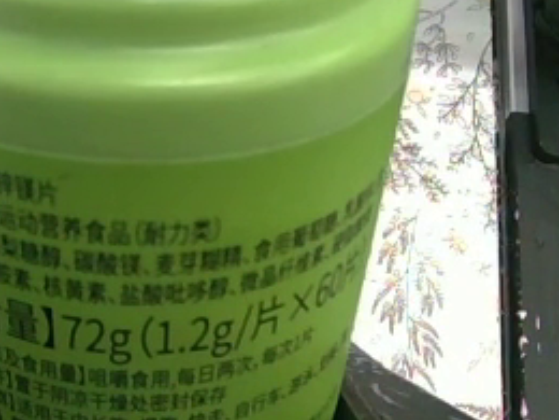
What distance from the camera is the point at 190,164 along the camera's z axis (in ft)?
0.20

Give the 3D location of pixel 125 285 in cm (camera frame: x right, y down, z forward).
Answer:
(-1.2, 0.6, 6.6)

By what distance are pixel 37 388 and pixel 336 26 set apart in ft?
0.13

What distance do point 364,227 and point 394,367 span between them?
363 mm

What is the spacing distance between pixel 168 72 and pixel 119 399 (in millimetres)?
32

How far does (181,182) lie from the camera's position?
0.06 metres

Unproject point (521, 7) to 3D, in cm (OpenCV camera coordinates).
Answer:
(14.6, -12.4, 54.4)

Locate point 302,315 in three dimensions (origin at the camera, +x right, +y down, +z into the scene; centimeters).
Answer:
(0.2, 0.9, 7.6)

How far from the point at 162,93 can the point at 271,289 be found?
2.2 centimetres

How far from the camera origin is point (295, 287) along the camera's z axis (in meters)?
0.07

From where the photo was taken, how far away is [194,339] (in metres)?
0.07

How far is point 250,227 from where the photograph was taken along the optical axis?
2.58 inches

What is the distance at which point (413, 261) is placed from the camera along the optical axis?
1.505ft

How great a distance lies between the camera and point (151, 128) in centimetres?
5.8

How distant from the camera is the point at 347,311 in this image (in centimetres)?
8.5

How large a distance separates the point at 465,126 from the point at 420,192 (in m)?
0.05

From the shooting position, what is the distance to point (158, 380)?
0.07 m
